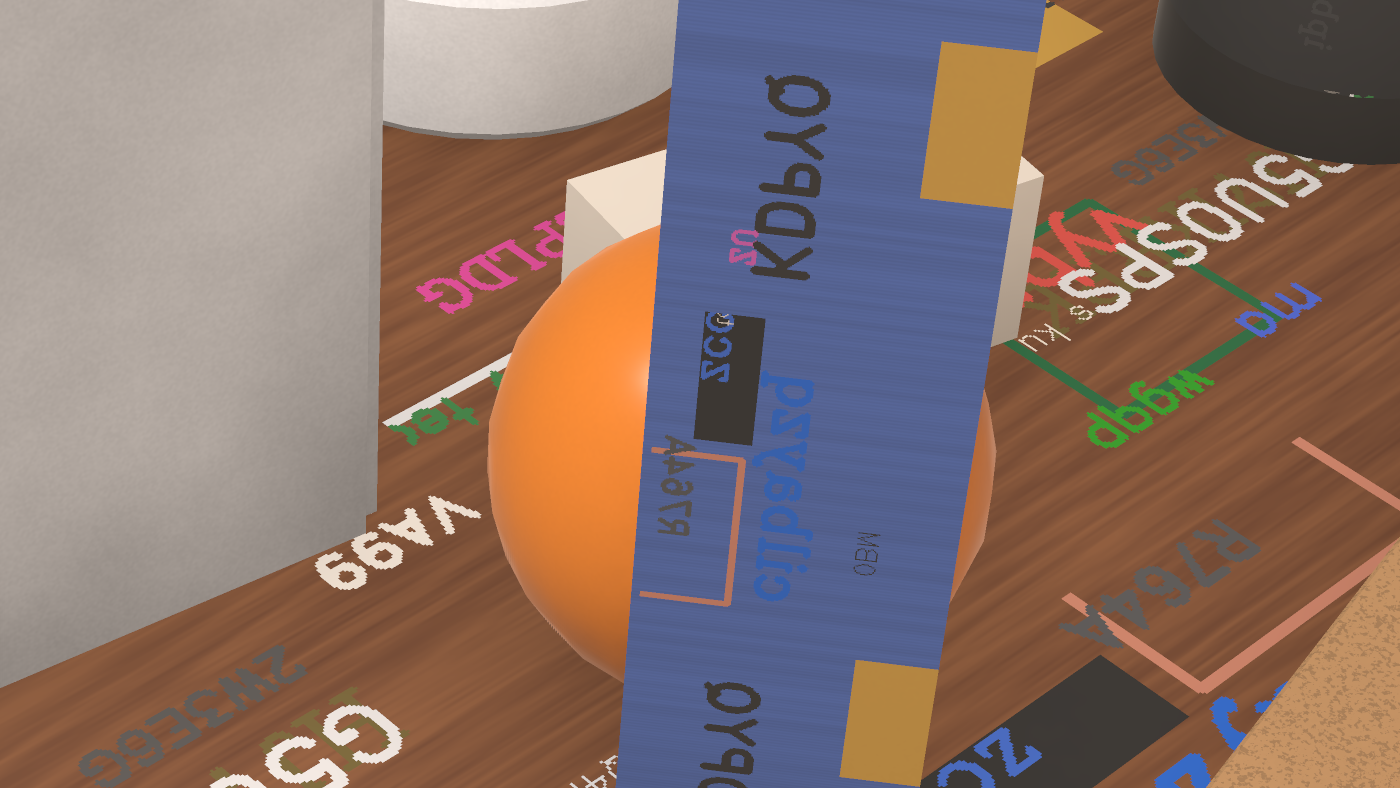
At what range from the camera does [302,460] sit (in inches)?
20.51

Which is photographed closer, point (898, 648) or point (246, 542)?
point (898, 648)

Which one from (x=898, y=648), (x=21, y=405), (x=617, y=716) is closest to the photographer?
(x=898, y=648)

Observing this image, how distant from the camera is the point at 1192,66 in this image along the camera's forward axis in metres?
0.646

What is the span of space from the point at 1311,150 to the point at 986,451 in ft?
0.557

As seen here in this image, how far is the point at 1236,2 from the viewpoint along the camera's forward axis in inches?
24.77

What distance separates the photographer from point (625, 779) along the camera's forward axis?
433 mm

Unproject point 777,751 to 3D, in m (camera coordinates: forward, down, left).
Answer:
(0.427, 0.045, -0.010)

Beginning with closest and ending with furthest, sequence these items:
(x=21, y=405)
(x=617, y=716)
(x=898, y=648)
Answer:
(x=898, y=648)
(x=21, y=405)
(x=617, y=716)

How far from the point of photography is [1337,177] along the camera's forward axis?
0.635 meters

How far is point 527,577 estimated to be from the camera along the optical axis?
495mm

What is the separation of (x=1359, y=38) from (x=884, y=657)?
0.247 m

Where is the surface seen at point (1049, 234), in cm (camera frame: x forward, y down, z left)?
(61.5, -2.9, -6.3)

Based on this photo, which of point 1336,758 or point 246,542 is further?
point 246,542

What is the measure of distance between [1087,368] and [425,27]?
13.2 centimetres

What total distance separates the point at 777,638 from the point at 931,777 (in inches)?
3.90

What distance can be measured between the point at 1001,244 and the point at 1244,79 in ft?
0.897

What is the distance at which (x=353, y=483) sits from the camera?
531 mm

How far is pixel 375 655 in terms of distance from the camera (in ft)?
1.702

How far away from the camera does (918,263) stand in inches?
14.86

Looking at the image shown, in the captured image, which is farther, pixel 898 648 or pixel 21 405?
pixel 21 405

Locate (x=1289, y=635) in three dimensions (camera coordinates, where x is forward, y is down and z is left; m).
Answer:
(0.537, 0.038, -0.093)

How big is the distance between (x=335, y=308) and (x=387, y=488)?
5.0 cm
